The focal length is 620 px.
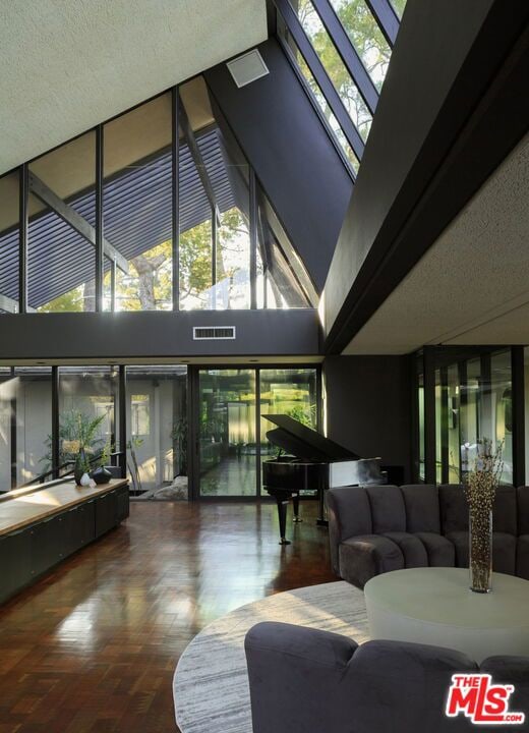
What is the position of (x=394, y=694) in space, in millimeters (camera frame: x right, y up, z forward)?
(483, -1222, 2297)

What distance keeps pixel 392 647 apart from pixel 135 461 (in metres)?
9.54

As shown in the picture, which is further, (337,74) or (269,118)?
(269,118)

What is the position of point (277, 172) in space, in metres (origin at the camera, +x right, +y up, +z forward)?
(0.20, 3.12, 9.93)

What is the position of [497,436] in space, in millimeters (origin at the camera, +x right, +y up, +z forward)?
(3024, -903, 7988)

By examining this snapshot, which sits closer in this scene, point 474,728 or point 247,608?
point 474,728

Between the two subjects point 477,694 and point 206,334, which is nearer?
point 477,694

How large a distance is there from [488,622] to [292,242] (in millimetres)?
7161

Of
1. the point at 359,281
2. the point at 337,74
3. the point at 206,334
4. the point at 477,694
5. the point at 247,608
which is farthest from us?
the point at 206,334

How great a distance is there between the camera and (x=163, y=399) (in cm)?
1142

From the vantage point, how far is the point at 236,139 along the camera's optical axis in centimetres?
1016

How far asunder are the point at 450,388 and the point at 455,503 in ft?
8.39

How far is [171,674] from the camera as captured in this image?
3918 millimetres

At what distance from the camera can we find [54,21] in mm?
6957

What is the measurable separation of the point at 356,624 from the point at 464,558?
1506 mm

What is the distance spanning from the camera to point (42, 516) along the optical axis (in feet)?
20.1

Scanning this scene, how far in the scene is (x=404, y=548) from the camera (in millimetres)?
5586

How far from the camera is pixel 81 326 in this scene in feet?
32.1

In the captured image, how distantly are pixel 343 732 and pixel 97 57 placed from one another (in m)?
8.22

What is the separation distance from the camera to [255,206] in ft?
33.3

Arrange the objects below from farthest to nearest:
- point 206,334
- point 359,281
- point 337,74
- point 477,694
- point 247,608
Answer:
1. point 206,334
2. point 337,74
3. point 247,608
4. point 359,281
5. point 477,694

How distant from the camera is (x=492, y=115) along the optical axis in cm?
177

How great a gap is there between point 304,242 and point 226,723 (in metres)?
7.58
